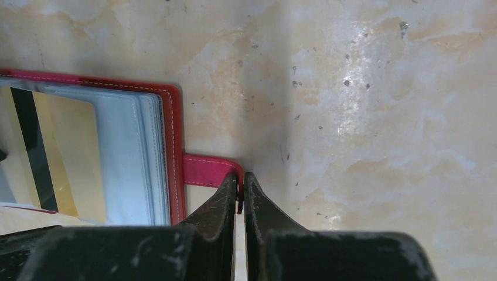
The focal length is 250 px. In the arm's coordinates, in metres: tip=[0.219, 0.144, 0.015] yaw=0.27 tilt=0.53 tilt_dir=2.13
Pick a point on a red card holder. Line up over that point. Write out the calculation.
Red card holder: pixel (196, 170)
Where the gripper would land: (243, 174)
Error right in the image ~ -0.029 m
Error up in the image ~ 0.002 m
Image right, in the arm's axes = (cos(yaw), sin(yaw)) = (cos(0.27), sin(0.27)) = (0.964, 0.267)
Image up, in the arm's axes = (-sin(yaw), cos(yaw)) = (-0.267, 0.964)
Move = error right * image right + error up * image up = -0.029 * (0.964, 0.267) + 0.002 * (-0.267, 0.964) = (-0.028, -0.006) m
New position = tip + move = (0.219, 0.144) + (-0.028, -0.006) = (0.191, 0.138) m
Length of the move = sqrt((-0.028)**2 + (-0.006)**2) = 0.029 m
Lined up already (within 0.02 m)? 0.029 >= 0.02, so no
